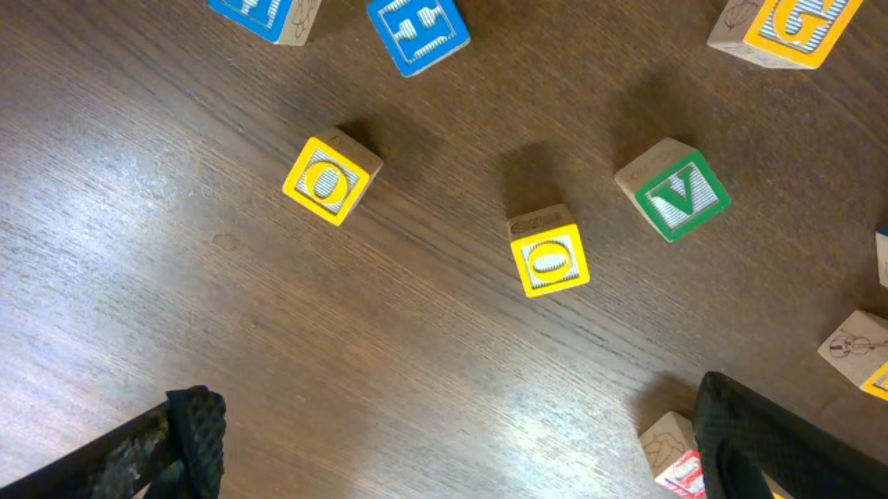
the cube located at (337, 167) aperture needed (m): 0.03
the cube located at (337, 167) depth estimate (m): 0.19
